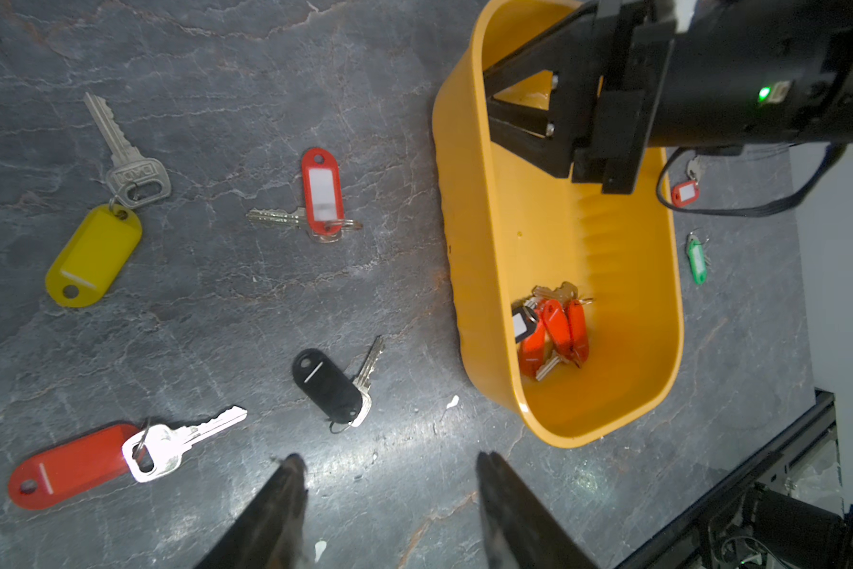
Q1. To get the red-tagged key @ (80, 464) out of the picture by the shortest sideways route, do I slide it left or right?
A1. Left.

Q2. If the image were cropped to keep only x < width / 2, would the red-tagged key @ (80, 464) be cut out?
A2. No.

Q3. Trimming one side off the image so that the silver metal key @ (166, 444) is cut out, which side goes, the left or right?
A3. Left.

